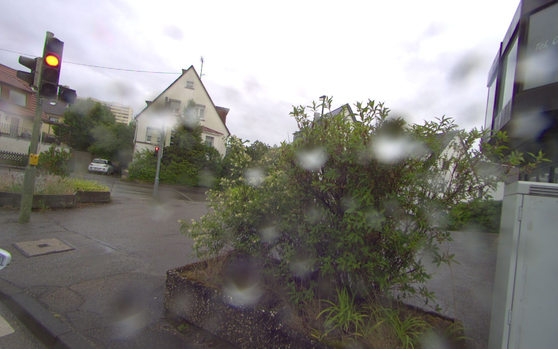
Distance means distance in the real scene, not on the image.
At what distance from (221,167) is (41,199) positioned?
19157 millimetres

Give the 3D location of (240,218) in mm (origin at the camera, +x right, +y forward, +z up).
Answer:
(-1258, 8989, -1095)

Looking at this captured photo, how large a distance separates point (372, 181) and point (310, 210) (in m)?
0.73

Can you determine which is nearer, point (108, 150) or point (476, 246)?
point (476, 246)

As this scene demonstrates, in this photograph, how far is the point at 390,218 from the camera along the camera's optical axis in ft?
7.42

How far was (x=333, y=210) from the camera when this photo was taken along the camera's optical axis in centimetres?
254

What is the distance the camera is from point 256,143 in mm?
40866

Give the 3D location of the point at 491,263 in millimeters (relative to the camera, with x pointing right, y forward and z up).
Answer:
(4525, 6158, -1683)

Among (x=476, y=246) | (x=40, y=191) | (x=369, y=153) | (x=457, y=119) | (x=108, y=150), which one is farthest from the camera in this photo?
(x=108, y=150)

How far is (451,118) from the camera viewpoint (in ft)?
8.30

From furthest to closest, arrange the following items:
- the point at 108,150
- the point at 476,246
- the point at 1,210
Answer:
the point at 108,150 → the point at 476,246 → the point at 1,210

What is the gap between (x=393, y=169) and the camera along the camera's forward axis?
1906 millimetres

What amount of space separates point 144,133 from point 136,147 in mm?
1434

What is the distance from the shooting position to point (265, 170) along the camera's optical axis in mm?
3014

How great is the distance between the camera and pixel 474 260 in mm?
6409

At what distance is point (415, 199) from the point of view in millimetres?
1986

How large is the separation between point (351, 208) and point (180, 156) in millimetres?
24500

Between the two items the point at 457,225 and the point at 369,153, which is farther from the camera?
the point at 457,225

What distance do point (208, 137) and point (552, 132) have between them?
81.4 feet

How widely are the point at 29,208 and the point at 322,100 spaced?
603 centimetres

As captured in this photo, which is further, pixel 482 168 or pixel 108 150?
pixel 108 150

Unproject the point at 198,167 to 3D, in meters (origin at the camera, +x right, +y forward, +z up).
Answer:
(-7.08, 24.96, 1.21)

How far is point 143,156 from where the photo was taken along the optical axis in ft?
86.1
